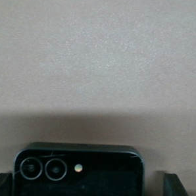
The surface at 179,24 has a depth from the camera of 15 centimetres.
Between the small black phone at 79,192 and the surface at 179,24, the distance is 11 centimetres.
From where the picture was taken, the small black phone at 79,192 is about 14 centimetres away.
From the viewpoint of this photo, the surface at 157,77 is 15 centimetres away.
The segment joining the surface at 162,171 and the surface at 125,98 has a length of 5 centimetres.
